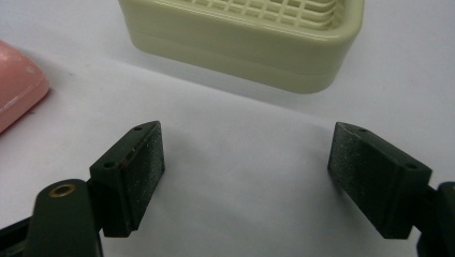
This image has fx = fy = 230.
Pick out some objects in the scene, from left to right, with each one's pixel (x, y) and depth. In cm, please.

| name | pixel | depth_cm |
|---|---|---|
| pink plastic object | [23, 84] | 10.2 |
| light green plastic basket | [298, 46] | 9.9 |

